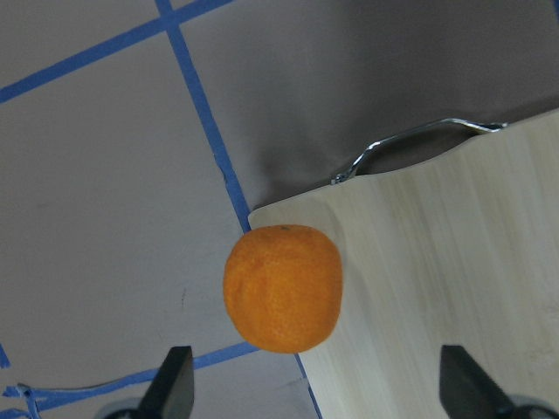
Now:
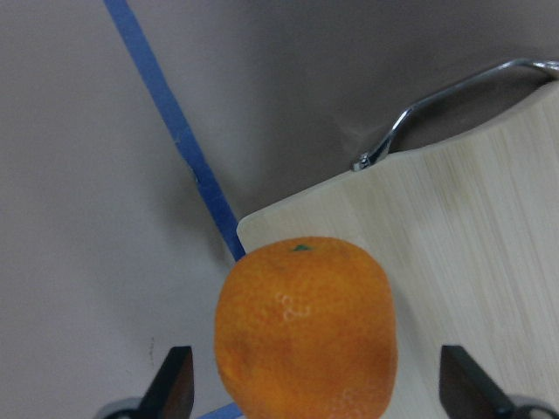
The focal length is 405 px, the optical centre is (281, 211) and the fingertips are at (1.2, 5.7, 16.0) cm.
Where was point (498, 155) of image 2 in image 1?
[431, 184]
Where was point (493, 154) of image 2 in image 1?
[427, 182]
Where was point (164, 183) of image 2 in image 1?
[203, 182]
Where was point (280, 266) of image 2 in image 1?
[267, 236]
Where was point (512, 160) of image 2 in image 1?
[441, 187]
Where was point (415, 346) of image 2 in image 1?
[367, 314]
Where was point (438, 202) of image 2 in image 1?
[387, 212]
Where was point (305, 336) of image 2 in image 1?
[275, 276]
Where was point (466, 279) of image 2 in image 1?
[407, 270]
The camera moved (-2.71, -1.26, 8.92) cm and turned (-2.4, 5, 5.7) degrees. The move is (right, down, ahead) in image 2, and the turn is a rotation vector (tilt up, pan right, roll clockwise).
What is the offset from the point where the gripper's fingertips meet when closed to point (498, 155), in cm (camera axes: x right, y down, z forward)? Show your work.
In image 1: (431, 184)
Lens distortion: small
Without the rotation = (431, 184) rotated by (2.4, -5, -5.7) degrees = (388, 155)
Shift in x = 388 - 498 = -110 px
Pixels from centre = 388 - 281 = 107 px
Depth = (focal length · move right - pixels from centre · move ahead) / shift = (405 · (-2.71) - 107 · 8.92) / (-110) = (-1097.55 - 954.44) / (-110) = -2051.99 / (-110) = 18.7 cm
Right of the camera = (x - centre x) · depth / focal length = (498 - 281) · 18.7 / 405 = 10.0 cm
Down from the camera = (y - centre y) · depth / focal length = (155 - 211) · 18.7 / 405 = -2.6 cm
Offset = (right, down, depth) - fingertips = (10.0, -2.6, 18.7) - (1.2, 5.7, 16.0) = (8.8, -8.3, 2.7) cm
Between the fingers? no
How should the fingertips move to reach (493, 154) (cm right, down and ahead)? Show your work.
In image 1: (427, 182)
Lens distortion: small
Without the rotation = (427, 182) rotated by (2.4, -5, -5.7) degrees = (384, 154)
Shift in x = 384 - 493 = -109 px
Pixels from centre = 384 - 281 = 103 px
Depth = (focal length · move right - pixels from centre · move ahead) / shift = (405 · (-2.71) - 103 · 8.92) / (-109) = (-1097.55 - 918.76) / (-109) = -2016.31 / (-109) = 18.5 cm
Right of the camera = (x - centre x) · depth / focal length = (493 - 281) · 18.5 / 405 = 9.7 cm
Down from the camera = (y - centre y) · depth / focal length = (154 - 211) · 18.5 / 405 = -2.6 cm
Offset = (right, down, depth) - fingertips = (9.7, -2.6, 18.5) - (1.2, 5.7, 16.0) = (8.5, -8.3, 2.5) cm
Between the fingers? no
